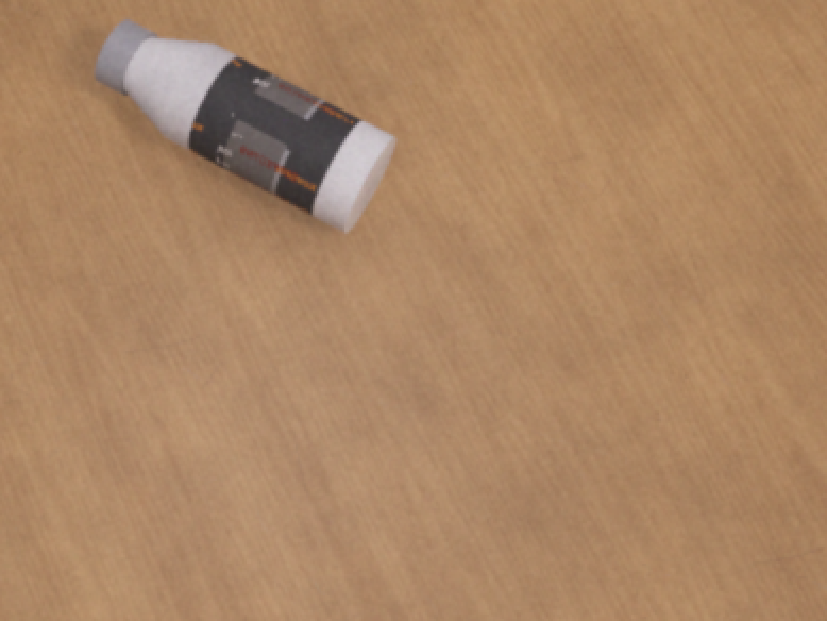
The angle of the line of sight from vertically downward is 16°.
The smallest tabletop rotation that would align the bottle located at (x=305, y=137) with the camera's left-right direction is 28°.
